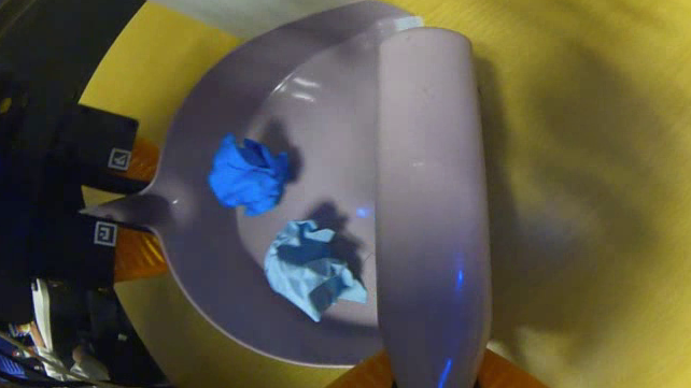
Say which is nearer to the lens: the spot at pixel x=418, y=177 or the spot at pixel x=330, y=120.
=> The spot at pixel x=418, y=177.
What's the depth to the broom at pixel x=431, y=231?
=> 8.8 centimeters.
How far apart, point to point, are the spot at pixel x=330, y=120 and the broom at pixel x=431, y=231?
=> 10.9 centimeters.
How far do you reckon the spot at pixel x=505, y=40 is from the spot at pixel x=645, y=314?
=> 16.2 centimeters.
